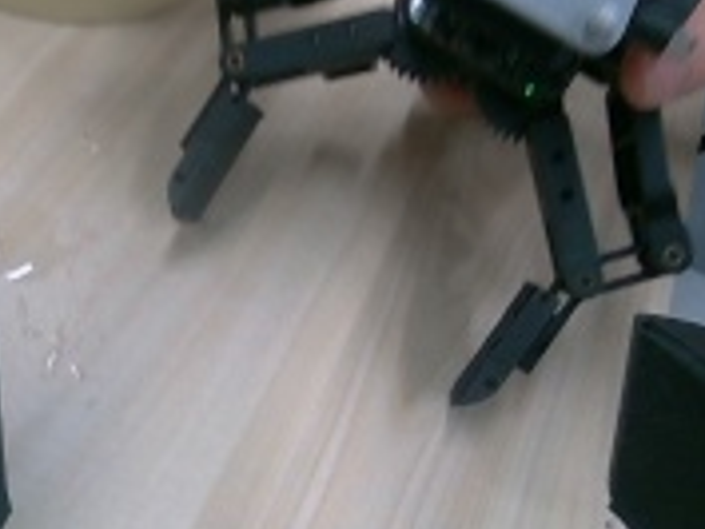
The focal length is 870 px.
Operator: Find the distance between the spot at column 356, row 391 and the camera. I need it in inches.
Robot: The estimated depth of the spot at column 356, row 391 from the camera is 9.8in.
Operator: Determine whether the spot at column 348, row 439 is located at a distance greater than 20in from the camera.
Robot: No.
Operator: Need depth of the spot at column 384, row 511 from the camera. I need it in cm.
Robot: Relative to the camera, the spot at column 384, row 511 sits at a depth of 23.0cm.
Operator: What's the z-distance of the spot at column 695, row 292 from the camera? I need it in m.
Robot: Seen from the camera, the spot at column 695, row 292 lies at a depth of 0.397m.
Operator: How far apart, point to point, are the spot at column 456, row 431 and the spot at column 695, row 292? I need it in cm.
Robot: From the spot at column 456, row 431 to the spot at column 695, row 292 it is 18.8cm.
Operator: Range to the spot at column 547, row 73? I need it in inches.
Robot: The distance from the camera to the spot at column 547, row 73 is 9.2in.
